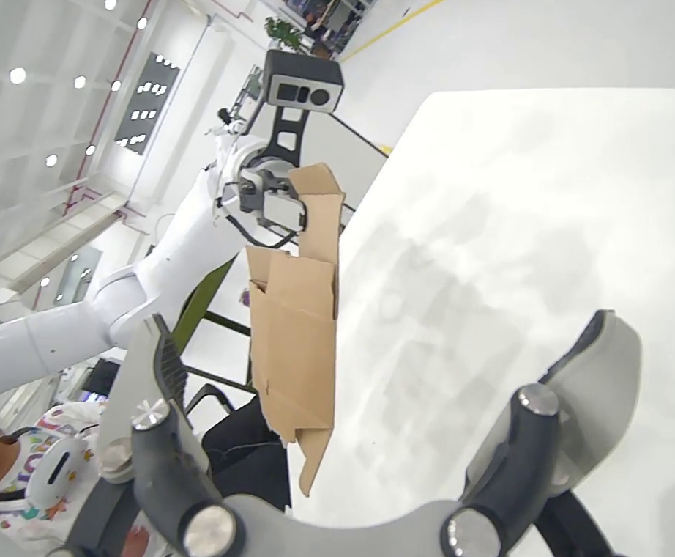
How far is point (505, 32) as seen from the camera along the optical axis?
5.276ft

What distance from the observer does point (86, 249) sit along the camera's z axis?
543.7 cm

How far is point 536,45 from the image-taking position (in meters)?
1.379

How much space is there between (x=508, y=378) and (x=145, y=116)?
22.541 ft

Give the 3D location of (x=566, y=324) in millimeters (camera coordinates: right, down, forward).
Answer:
(165, 32, 236)

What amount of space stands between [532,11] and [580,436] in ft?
6.868

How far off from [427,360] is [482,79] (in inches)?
68.57

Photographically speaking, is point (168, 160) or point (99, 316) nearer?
point (99, 316)

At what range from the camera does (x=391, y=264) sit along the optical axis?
1.622 feet

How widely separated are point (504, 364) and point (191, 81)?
6391mm

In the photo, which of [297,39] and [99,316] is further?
[297,39]

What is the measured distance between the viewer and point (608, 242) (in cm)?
23.0

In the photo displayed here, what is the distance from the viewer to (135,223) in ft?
19.027

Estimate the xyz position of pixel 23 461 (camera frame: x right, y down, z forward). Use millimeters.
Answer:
(-729, 420, 774)

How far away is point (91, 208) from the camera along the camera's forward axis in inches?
227.59

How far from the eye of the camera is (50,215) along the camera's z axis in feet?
18.125

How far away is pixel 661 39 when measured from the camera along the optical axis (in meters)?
0.898

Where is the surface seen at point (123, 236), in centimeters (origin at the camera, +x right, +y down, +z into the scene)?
(-341.0, -69.0, 564.1)

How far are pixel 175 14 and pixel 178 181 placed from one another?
2.501 metres

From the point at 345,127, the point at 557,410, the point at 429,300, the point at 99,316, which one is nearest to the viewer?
the point at 557,410

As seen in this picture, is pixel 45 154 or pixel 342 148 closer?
pixel 342 148

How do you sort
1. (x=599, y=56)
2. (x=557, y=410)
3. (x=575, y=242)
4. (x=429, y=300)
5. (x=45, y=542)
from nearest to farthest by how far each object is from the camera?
1. (x=557, y=410)
2. (x=575, y=242)
3. (x=429, y=300)
4. (x=45, y=542)
5. (x=599, y=56)
